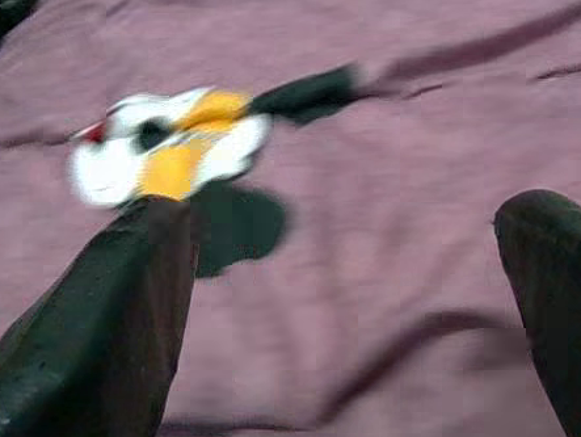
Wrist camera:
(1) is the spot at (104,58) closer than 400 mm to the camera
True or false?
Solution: True.
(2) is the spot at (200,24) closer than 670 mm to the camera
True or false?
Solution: True.
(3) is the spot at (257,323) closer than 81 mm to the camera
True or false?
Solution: False.
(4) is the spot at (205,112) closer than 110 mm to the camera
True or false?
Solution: False.
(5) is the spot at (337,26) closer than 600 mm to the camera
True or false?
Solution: True.
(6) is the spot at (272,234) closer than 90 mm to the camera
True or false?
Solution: False.
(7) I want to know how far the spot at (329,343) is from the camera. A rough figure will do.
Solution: 167 mm.
